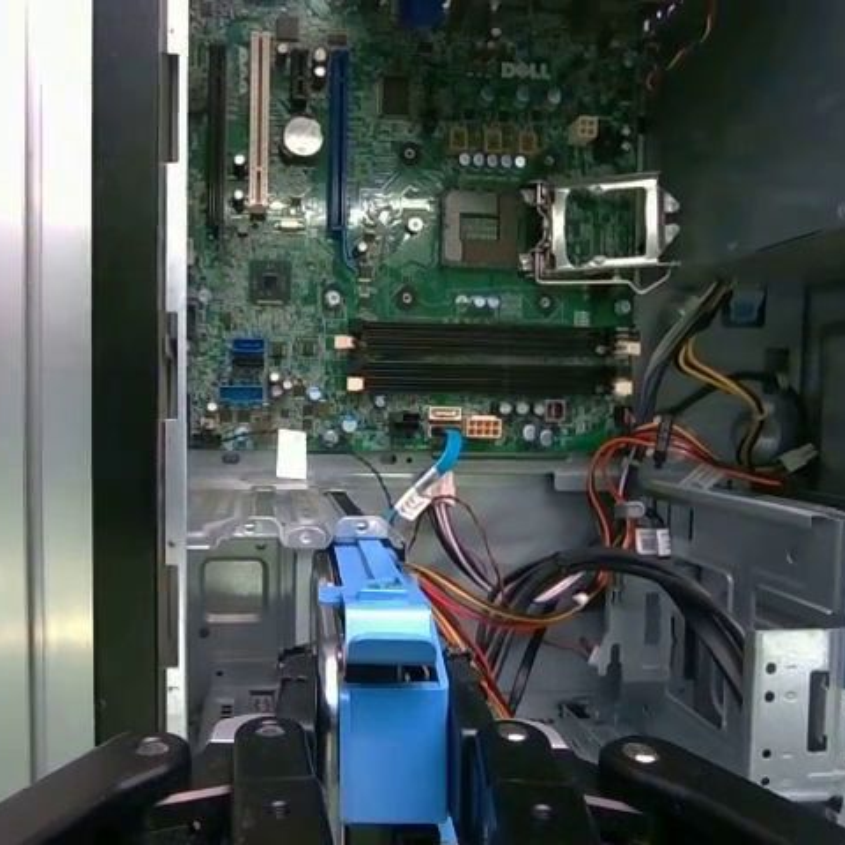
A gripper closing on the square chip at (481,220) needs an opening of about 0.041 m.
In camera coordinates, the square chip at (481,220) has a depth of 0.369 m.
